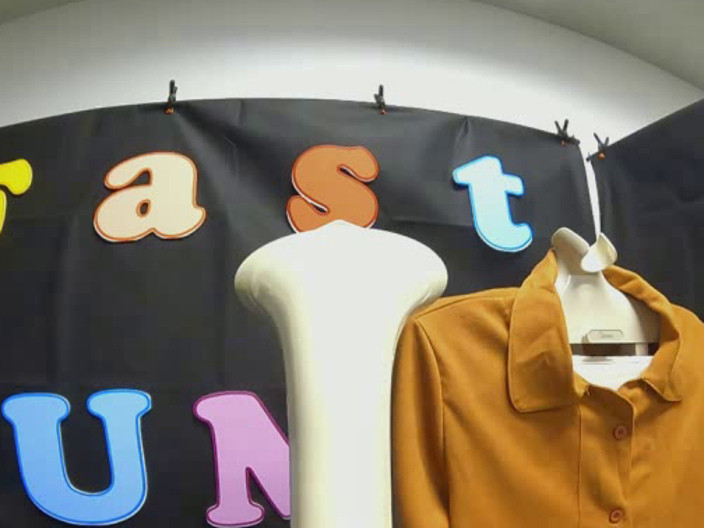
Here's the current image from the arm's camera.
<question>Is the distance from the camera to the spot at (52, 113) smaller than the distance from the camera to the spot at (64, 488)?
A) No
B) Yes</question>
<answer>A) No</answer>
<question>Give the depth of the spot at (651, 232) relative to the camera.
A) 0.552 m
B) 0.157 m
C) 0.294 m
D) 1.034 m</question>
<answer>D) 1.034 m</answer>
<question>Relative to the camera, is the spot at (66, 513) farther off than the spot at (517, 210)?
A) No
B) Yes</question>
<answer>A) No</answer>
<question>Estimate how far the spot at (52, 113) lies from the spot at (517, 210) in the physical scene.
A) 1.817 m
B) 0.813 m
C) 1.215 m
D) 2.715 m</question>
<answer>C) 1.215 m</answer>
